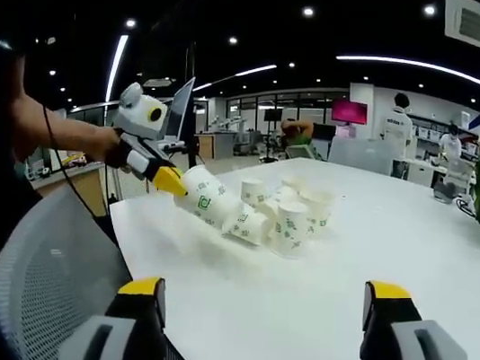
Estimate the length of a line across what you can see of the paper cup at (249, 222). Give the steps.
Actual size ≈ 5.3 cm
Endpoints: (241, 238), (255, 211)
Size in pixels = √((255 - 241)² + (238 - 211)²) = 30 px
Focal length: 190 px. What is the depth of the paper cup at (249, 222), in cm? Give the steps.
Distance = focal length × actual size / size in pixels = 190 × 5.3 / 30 = 33.6 cm
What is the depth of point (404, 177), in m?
2.100
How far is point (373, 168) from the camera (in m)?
1.034
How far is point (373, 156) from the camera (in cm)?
104.5
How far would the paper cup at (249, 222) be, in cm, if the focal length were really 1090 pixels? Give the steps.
Distance = focal length × actual size / size in pixels = 1090 × 5.3 / 30 = 192.6 cm
